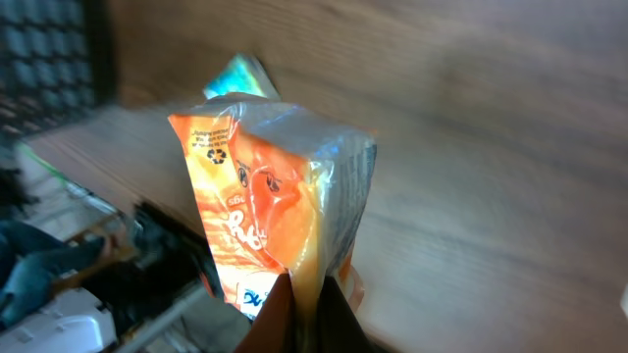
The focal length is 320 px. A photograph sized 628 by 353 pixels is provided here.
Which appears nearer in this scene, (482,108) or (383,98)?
(482,108)

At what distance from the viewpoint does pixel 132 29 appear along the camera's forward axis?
0.43 meters

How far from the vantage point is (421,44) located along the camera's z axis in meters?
0.27

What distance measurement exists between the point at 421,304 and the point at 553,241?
14.9cm

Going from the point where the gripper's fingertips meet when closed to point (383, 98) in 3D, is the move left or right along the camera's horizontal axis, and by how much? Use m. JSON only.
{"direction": "right", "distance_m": 0.067}

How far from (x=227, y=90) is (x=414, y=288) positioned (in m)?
0.30

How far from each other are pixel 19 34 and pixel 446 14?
0.45 meters

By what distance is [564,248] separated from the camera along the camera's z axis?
0.868ft

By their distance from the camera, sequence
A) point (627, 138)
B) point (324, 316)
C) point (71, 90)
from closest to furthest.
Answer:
1. point (324, 316)
2. point (627, 138)
3. point (71, 90)

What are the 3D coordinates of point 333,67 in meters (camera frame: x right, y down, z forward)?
(0.021, -0.105, 0.310)

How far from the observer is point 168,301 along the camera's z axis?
1.494 ft

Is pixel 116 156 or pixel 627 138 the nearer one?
pixel 627 138

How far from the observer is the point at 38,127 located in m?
0.41

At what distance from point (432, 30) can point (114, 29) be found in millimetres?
434

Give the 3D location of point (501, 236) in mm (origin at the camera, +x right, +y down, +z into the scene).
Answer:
(173, 56, 286)

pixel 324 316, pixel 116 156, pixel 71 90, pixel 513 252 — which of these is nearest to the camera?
pixel 324 316

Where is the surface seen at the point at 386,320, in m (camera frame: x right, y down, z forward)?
(0.092, 0.178, 0.389)

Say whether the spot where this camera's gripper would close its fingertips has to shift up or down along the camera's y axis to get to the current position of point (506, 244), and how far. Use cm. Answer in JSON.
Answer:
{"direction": "down", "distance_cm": 2.8}

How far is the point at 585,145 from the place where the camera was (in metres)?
0.23

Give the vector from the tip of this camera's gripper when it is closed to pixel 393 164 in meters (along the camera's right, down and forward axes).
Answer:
(0.082, -0.045, 0.219)

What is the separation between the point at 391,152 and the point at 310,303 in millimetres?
249

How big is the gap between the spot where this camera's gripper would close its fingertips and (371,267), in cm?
29.5

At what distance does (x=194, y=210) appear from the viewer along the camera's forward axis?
1.656 ft

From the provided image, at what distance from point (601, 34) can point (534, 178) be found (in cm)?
10.8

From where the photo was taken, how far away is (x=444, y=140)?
0.28 metres

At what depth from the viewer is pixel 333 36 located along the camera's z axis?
0.30 meters
